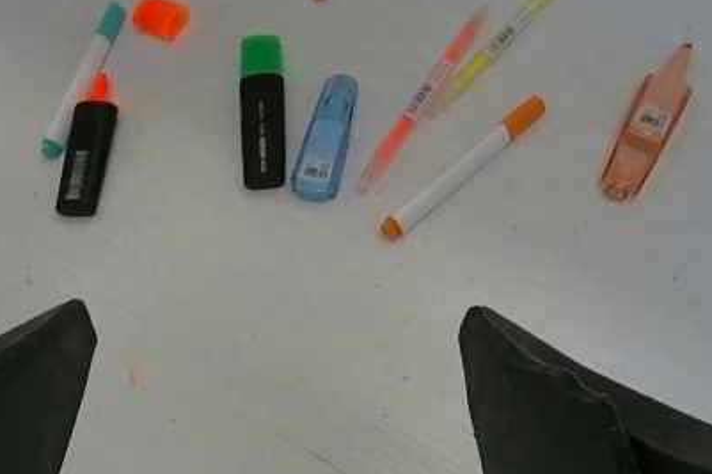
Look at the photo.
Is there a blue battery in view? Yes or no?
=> no
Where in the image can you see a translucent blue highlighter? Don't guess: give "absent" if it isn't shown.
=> 329,137
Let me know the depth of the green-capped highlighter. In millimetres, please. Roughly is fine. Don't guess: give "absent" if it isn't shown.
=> 413 millimetres
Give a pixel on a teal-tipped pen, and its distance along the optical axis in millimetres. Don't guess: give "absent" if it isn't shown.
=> 84,79, 454 millimetres
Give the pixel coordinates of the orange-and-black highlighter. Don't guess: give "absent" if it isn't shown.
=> 87,150
